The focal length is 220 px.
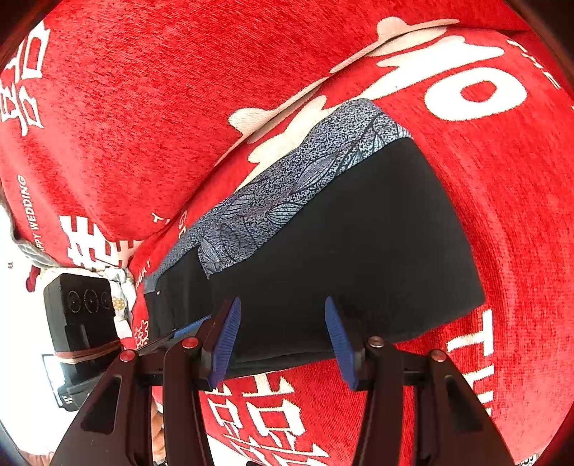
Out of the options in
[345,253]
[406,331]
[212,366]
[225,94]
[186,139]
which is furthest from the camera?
[186,139]

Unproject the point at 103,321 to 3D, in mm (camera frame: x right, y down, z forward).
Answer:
(-172, 74, 150)

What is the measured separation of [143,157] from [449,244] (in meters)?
0.319

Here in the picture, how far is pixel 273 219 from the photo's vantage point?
168 millimetres

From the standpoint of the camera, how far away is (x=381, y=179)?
0.117m

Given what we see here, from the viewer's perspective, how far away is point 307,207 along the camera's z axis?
0.493 ft

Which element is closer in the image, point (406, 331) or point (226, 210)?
point (406, 331)

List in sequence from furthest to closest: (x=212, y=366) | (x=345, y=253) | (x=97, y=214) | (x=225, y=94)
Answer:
(x=97, y=214), (x=225, y=94), (x=345, y=253), (x=212, y=366)

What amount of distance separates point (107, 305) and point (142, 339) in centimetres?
44.7

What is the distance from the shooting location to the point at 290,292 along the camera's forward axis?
148 mm

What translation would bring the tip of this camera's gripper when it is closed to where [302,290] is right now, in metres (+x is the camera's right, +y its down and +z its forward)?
(0.012, -0.006, 0.014)

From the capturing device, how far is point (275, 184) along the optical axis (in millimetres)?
180

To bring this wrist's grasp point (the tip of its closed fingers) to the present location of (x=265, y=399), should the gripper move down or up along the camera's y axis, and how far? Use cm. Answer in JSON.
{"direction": "down", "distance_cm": 13.1}

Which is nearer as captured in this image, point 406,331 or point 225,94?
point 406,331

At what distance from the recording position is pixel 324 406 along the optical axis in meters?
0.150

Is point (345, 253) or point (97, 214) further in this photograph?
point (97, 214)

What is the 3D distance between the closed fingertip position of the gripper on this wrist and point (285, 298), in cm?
2.2

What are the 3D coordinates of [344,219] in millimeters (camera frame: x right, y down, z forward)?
(38, -15, 131)

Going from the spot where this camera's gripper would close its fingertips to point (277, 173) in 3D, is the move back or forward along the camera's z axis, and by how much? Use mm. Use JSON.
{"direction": "forward", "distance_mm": 52}

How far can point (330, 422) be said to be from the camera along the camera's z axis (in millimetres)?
143

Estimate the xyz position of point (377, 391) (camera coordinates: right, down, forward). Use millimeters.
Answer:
(30, 46, 53)

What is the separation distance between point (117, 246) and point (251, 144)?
1.464ft

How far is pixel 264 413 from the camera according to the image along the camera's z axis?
192 millimetres

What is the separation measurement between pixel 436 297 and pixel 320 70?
227mm

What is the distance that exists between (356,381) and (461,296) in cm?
7.0

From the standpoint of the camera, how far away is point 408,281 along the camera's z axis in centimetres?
10.1

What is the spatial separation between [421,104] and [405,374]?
19.5 centimetres
